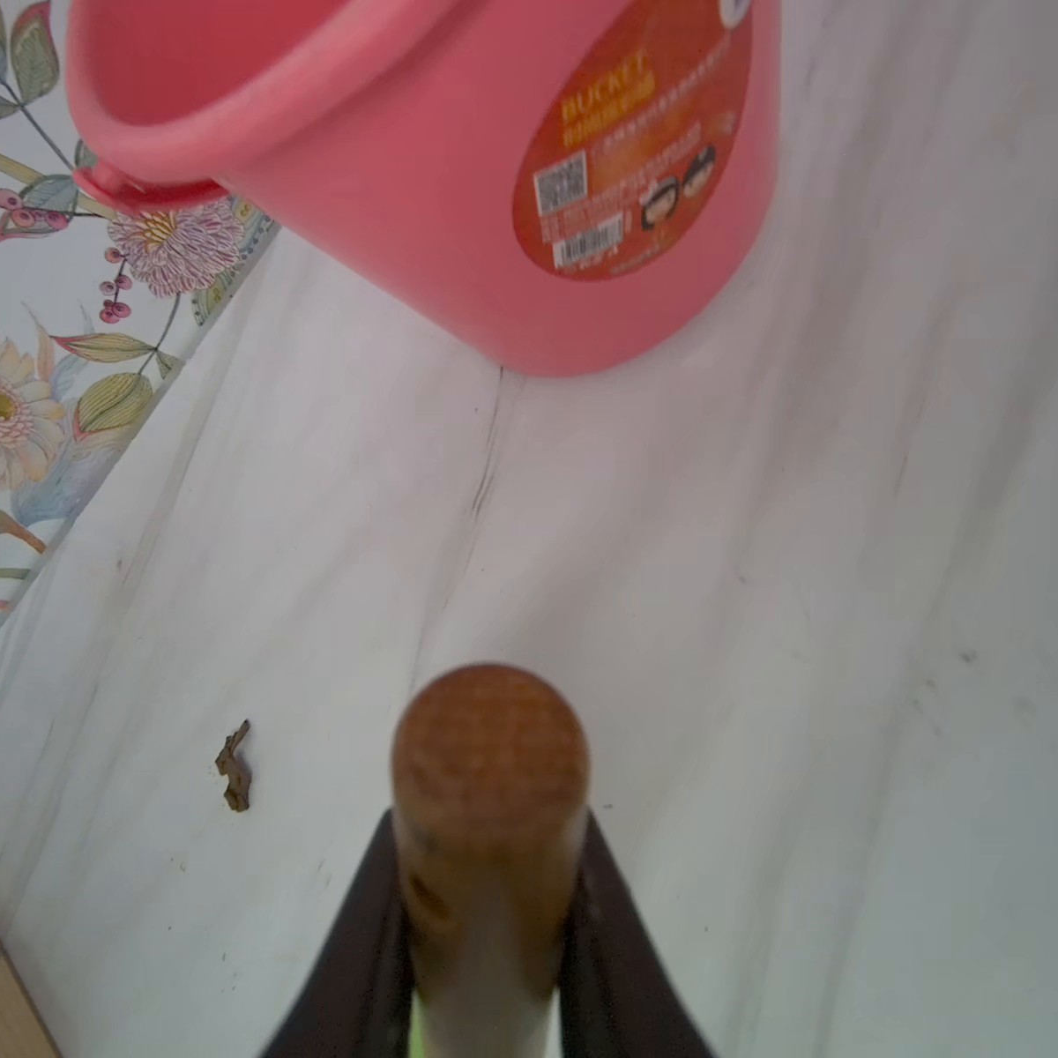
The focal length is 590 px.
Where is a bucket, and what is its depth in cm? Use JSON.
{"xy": [520, 156], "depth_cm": 14.7}
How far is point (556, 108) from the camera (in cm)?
14.0
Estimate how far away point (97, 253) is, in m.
0.415
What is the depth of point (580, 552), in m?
0.249
